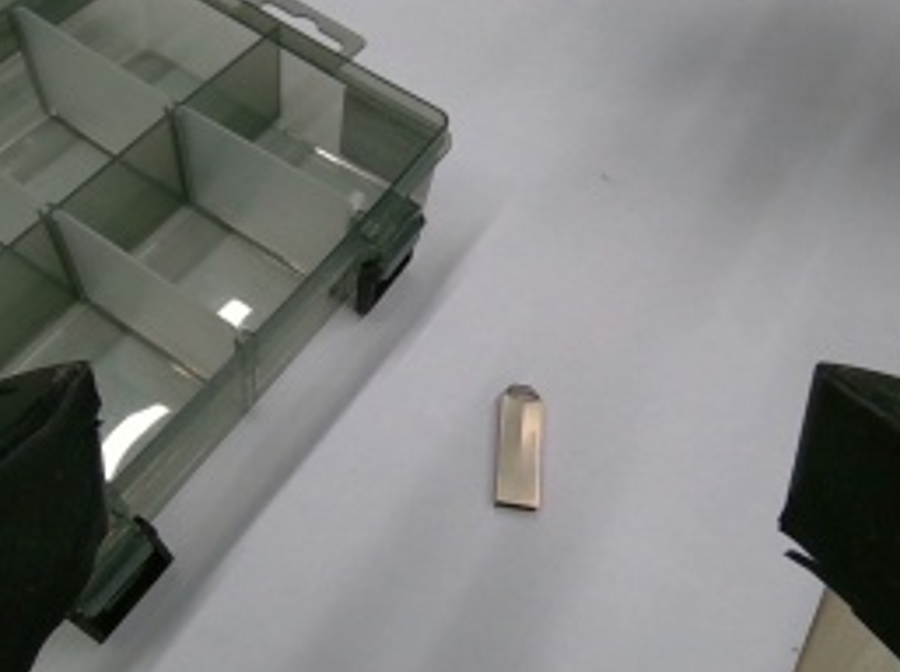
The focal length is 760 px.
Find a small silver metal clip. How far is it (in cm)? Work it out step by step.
Pixel: (520, 407)
Edges: (518, 386), (518, 505)
Size in the image = 505 - 386 = 119 px
True size ~ 3.7 cm
Distance = focal length * true size / size in the image = 760 * 3.7 / 119 = 23.6 cm
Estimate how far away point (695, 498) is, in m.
0.227
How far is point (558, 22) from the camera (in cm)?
31.9
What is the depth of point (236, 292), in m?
0.238
